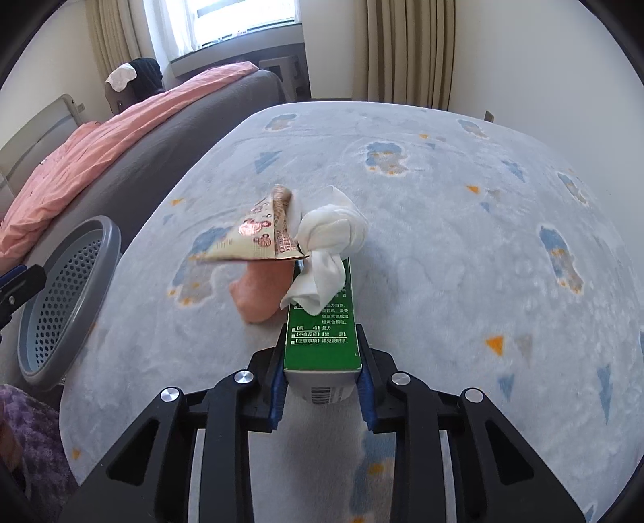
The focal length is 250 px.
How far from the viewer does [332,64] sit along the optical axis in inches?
53.87

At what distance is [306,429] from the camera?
0.114m

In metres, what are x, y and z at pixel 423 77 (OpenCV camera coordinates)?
(0.681, -1.302, 1.191)

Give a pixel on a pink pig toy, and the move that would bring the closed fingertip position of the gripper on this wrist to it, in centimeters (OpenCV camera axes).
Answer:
(262,298), offset (-3.6, -2.0, 0.8)

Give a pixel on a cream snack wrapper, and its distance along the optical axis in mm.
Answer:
[258, 241], 117 mm

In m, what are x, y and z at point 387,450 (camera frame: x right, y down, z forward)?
(0.034, 0.097, 0.102)

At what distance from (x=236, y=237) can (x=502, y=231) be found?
0.221 m

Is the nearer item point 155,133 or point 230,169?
point 230,169

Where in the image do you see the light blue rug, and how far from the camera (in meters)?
(463, 250), 0.176 meters

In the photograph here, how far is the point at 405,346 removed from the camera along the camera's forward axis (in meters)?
0.138

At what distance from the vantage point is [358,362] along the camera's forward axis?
89mm

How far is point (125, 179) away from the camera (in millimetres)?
363

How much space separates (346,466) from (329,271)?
103 millimetres

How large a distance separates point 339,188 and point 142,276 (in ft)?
0.687

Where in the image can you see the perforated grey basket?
(81, 290)

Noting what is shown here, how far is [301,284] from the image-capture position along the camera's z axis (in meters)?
0.102

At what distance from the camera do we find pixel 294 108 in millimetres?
411

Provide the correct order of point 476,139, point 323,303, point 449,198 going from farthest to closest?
1. point 476,139
2. point 449,198
3. point 323,303

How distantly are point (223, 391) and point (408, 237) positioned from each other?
6.64 inches

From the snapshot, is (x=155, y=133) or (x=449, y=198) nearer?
(x=449, y=198)

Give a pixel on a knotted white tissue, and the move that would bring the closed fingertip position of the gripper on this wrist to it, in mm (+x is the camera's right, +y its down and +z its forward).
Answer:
(334, 237), offset (4, -50, -22)

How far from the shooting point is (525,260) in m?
0.163
